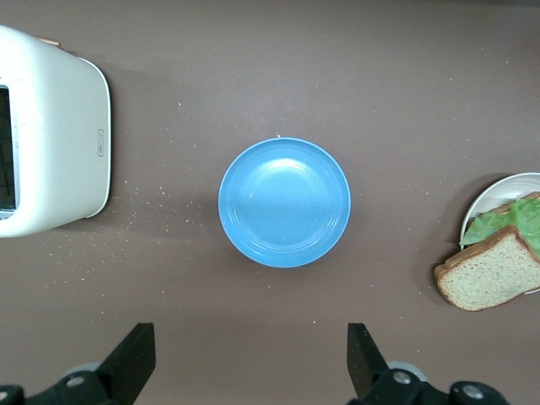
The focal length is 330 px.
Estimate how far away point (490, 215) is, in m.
0.505
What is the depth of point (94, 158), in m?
0.439
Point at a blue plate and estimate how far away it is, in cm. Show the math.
Pixel: (283, 204)
Edge pixels: (218, 202), (350, 202)
Apparent size = 350 − 218 = 132 px
Physical size ≈ 19.9 cm
Depth = focal length × physical size / apparent size = 330 × 19.9 / 132 = 49.7 cm
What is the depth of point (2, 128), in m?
0.349
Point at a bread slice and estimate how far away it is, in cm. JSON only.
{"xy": [495, 270], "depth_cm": 48.7}
